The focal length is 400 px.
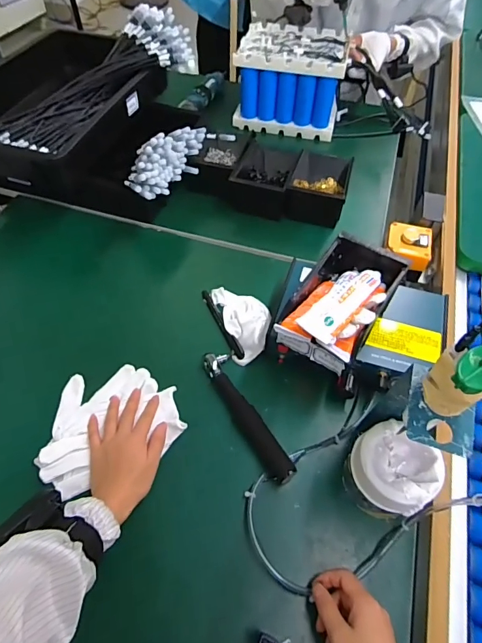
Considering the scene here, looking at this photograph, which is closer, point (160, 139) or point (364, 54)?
point (160, 139)

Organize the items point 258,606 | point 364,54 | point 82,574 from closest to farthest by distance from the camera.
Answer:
1. point 82,574
2. point 258,606
3. point 364,54

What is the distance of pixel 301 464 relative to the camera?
0.501 metres

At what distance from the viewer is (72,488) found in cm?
47.8

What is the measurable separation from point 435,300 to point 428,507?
282mm

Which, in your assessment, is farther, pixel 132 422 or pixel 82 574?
pixel 132 422

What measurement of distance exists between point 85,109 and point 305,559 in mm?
848

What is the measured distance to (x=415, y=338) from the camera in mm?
539

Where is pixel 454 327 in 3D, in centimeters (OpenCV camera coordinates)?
(32.4, 0.9, 60.5)

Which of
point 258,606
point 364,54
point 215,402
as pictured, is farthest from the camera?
point 364,54

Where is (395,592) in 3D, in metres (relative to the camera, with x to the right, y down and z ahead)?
(0.165, 0.288, 0.424)

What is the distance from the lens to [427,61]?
1.028 m

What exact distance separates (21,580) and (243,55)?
36.70 inches

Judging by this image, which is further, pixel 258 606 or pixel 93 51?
pixel 93 51

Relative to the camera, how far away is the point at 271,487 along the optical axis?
0.483m

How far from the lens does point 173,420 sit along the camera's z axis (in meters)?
0.517

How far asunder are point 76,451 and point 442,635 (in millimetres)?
439

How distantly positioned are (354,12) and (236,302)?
0.798 meters

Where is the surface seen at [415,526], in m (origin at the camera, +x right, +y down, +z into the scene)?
(0.204, 0.239, 0.465)

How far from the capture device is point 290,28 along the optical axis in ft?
2.982

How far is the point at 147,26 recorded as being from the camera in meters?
0.781

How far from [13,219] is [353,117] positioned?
0.806m

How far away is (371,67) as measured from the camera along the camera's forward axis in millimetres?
869
